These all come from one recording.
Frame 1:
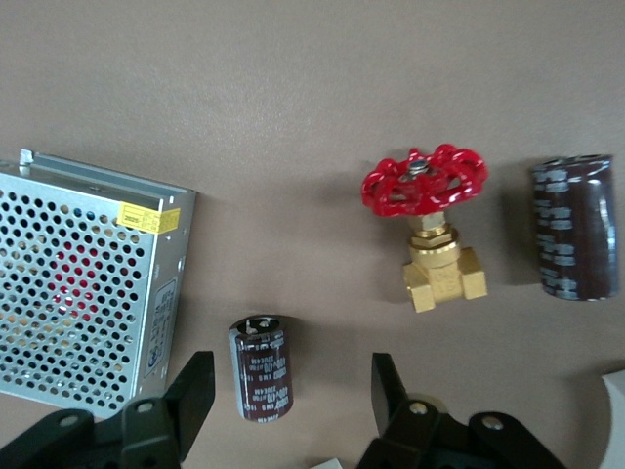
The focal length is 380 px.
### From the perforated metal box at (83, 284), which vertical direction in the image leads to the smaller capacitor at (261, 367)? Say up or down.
down

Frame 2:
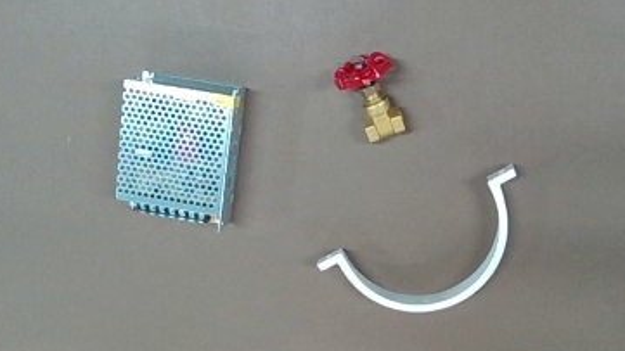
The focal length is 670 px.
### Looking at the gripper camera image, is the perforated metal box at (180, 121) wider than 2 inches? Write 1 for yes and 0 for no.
1

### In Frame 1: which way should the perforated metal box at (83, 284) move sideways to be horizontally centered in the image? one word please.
right

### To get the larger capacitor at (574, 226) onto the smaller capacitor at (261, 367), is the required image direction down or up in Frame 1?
down

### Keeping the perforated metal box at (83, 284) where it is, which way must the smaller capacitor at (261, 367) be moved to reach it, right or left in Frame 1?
left

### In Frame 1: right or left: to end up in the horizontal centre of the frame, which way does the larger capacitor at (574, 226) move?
left

